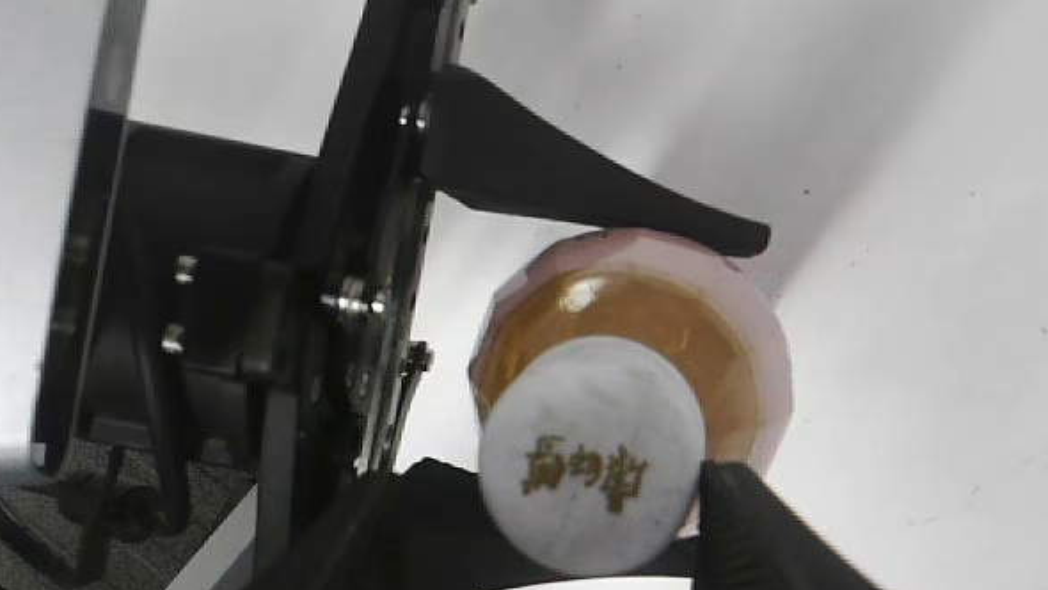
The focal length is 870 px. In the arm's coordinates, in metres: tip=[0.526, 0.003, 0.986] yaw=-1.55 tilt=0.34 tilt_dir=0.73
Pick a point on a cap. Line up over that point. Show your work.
Cap: at (592, 452)
Going straight down, the gripper lands at: (551, 535)
Offset right in the image: about 0.006 m
Offset up in the image: about 0.014 m
Image right, in the arm's axes = (cos(yaw), sin(yaw)) = (cos(-1.55), sin(-1.55)) = (0.021, -1.000)
Image up, in the arm's axes = (-sin(yaw), cos(yaw)) = (1.000, 0.021)
Move = offset right * image right + offset up * image up = 0.006 * (0.021, -1.000) + 0.014 * (1.000, 0.021) = (0.014, -0.006) m
New position = tip + move = (0.526, 0.003) + (0.014, -0.006) = (0.540, -0.003) m
Distance to move = sqrt(0.014^2 + (-0.006)^2) = 0.015 m
Lined up to begin with (within 0.02 m)? 0.015 < 0.02, so yes
